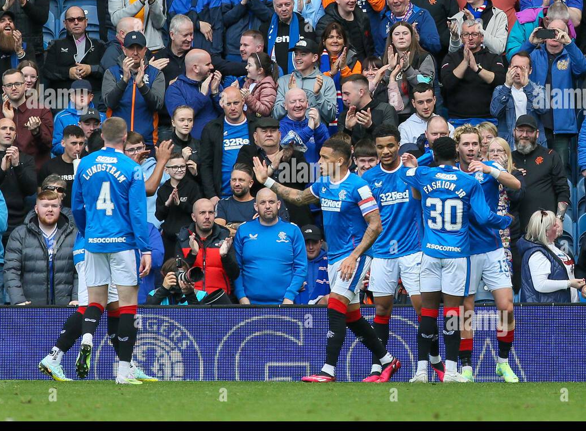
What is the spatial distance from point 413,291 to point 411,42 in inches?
170

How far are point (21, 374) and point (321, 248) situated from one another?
11.1 ft

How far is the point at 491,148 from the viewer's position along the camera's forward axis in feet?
36.9

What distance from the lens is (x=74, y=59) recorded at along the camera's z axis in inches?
580

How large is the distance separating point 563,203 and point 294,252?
324cm

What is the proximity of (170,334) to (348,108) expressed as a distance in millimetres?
3719

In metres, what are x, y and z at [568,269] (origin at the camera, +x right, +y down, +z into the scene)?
(2.79, 0.54, 11.60)

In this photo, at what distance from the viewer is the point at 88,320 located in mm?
9663

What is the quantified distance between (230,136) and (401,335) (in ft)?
11.1

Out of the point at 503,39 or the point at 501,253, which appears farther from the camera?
the point at 503,39

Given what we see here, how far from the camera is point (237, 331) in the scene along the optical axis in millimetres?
11244

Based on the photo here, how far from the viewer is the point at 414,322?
11335mm

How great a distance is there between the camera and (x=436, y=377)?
1078 cm

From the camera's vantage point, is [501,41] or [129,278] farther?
[501,41]

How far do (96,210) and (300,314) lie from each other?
8.11ft

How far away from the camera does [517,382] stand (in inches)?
410

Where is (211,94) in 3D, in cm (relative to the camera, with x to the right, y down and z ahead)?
(-100, -149, 1405)

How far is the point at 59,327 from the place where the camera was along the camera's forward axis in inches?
451

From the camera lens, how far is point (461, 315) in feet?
33.2

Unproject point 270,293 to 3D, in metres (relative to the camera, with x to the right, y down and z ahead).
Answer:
(-0.23, 0.80, 11.72)

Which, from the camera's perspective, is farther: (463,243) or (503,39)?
(503,39)
